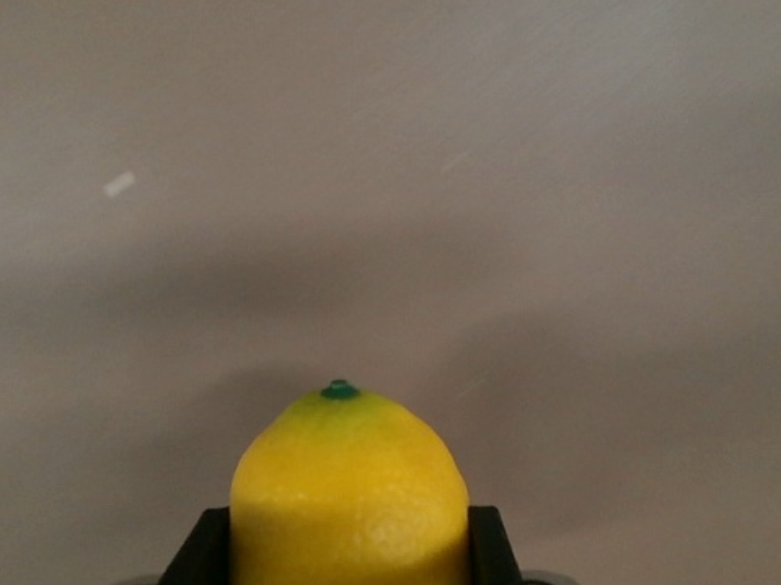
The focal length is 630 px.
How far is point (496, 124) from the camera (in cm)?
21.7
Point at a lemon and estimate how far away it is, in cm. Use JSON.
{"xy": [349, 494], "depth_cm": 13.2}
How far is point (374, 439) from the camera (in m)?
0.142
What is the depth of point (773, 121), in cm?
21.3
